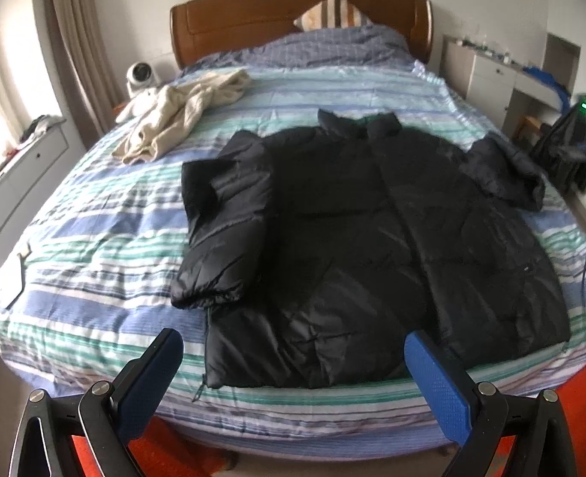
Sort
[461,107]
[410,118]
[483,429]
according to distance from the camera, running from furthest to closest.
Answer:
[461,107] > [410,118] > [483,429]

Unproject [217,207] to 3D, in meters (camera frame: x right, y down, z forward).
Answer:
(-0.113, -0.048, 0.387)

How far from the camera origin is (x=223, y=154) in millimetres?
480

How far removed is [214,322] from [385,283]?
18.4 centimetres

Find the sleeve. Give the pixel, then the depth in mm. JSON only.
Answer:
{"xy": [222, 229], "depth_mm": 318}

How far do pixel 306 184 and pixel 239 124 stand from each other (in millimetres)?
381

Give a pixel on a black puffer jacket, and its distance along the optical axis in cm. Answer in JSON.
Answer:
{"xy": [380, 247], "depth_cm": 31.3}

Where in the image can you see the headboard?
(251, 17)

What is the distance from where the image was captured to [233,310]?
265 millimetres

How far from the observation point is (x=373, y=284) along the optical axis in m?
0.27

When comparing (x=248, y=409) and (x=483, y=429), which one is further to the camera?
(x=248, y=409)

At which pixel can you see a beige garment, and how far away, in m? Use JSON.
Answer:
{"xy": [179, 113], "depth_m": 0.736}

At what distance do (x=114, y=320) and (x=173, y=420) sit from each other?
0.529 feet

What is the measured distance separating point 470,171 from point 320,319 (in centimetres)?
46.9

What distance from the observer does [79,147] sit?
1566 millimetres

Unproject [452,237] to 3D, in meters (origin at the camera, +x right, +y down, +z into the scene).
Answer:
(0.220, -0.005, 0.320)

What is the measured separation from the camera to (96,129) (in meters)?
1.59

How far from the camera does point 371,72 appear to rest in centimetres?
110.6

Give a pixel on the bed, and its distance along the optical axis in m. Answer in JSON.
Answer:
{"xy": [93, 247], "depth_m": 0.408}

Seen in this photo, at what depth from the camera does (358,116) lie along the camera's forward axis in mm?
716

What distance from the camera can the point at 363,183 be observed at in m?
0.44

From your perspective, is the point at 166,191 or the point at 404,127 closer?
the point at 166,191
